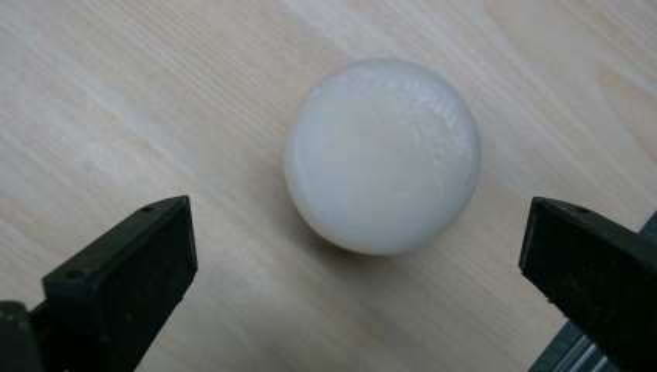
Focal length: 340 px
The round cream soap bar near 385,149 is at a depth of 10.2 centimeters.
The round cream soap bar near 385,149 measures 6.2 centimeters across.
